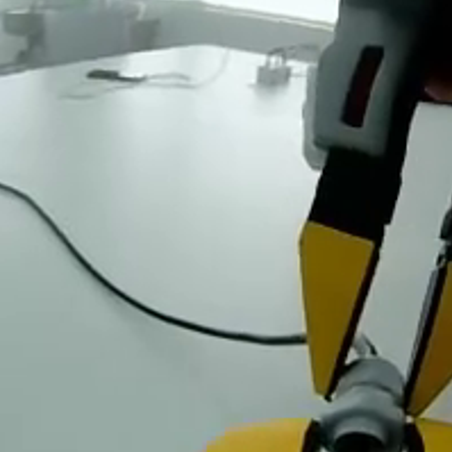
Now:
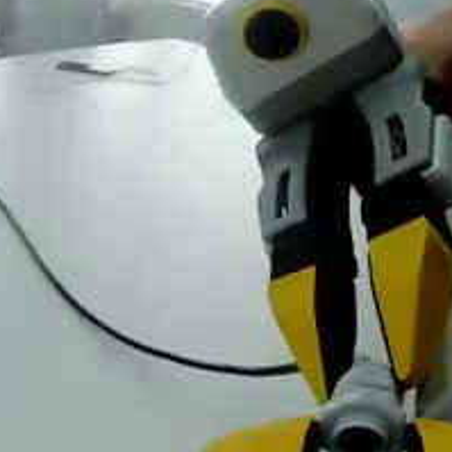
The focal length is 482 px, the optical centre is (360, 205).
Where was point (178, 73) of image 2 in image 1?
[211, 77]
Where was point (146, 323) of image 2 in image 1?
[187, 313]
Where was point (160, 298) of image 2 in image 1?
[200, 288]
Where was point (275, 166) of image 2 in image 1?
moved
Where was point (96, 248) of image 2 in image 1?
[134, 242]
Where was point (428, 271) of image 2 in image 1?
moved
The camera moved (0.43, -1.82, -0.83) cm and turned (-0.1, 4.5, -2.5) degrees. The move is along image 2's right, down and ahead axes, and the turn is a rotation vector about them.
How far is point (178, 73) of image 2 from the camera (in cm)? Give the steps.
Same point in image 1: (211, 77)
Lens distortion: too large to triangulate
Depth ≈ 133.2 cm
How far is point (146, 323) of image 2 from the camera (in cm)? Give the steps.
Same point in image 1: (187, 313)
Lens distortion: too large to triangulate
Depth ≈ 37.9 cm
